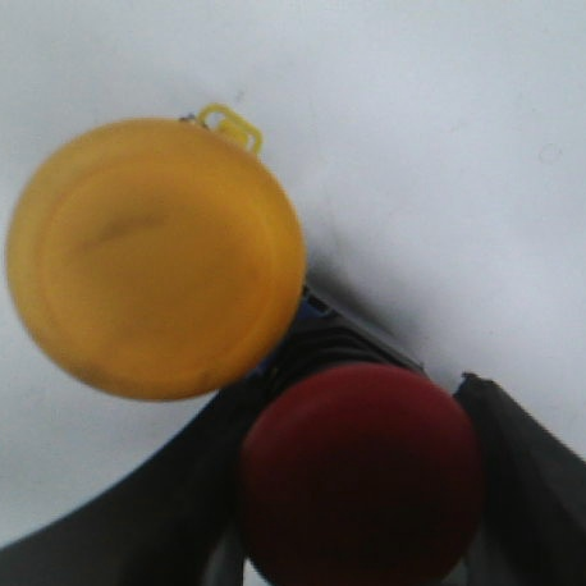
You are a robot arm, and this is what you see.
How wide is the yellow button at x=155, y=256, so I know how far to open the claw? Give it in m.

Maybe 0.038 meters.

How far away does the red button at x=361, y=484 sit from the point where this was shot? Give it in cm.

It's 9.4 centimeters away.

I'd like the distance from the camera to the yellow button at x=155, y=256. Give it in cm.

Around 8.1 centimeters.

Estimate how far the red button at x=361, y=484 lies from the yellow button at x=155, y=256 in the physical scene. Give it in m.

0.045 meters or so.

